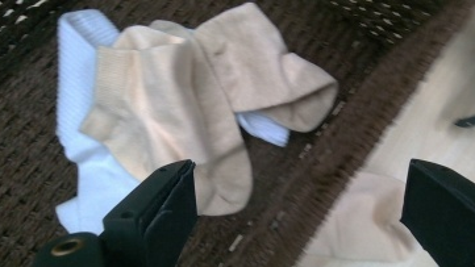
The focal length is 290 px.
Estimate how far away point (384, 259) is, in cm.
25.8
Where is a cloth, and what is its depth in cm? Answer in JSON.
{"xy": [180, 76], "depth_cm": 18.5}
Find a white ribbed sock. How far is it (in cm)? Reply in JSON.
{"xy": [87, 30], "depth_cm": 22.0}
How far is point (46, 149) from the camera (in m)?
0.227
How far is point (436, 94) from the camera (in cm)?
27.8
